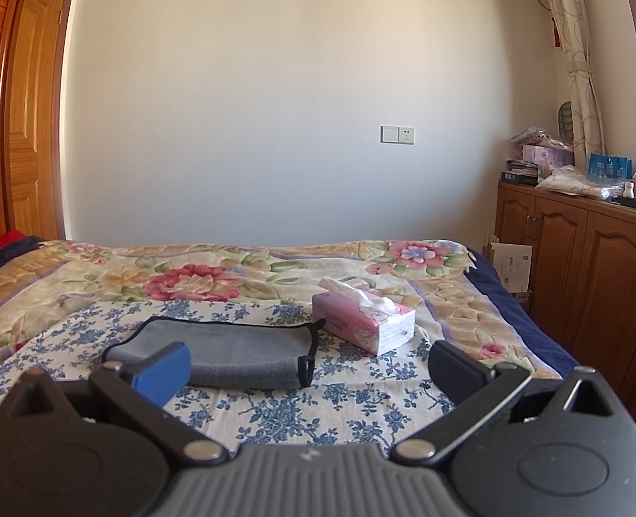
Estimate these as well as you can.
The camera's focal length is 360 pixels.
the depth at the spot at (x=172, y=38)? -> The camera is 157.6 centimetres from the spot at (x=172, y=38).
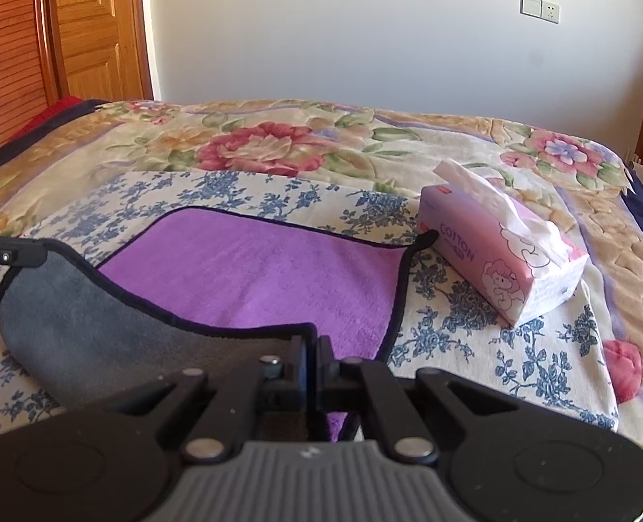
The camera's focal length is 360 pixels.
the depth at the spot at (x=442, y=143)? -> The camera is 63.8 centimetres from the spot at (x=442, y=143).
